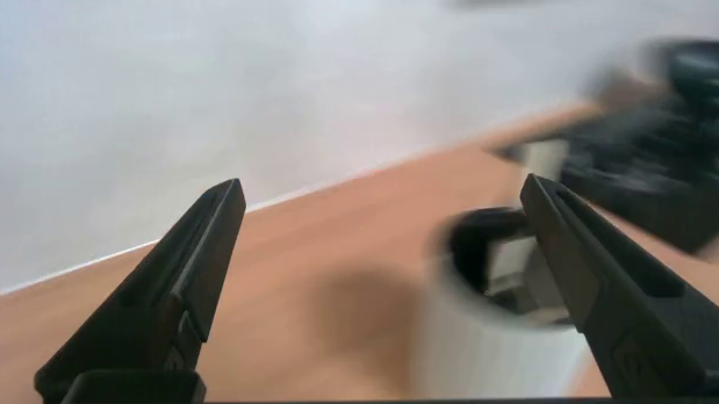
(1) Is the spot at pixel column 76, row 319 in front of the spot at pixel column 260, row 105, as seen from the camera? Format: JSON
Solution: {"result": true}
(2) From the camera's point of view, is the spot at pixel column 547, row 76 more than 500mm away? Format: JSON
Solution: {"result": true}
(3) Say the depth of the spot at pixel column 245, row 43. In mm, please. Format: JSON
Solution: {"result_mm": 588}
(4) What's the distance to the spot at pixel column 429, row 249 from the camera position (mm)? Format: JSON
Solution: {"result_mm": 647}
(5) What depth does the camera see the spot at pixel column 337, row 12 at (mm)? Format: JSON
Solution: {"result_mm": 632}
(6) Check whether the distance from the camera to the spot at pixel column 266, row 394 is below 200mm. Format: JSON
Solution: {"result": false}
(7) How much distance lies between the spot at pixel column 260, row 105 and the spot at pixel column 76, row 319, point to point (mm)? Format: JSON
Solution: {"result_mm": 419}
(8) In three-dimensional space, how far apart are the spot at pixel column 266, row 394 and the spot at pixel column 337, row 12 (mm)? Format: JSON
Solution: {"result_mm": 577}
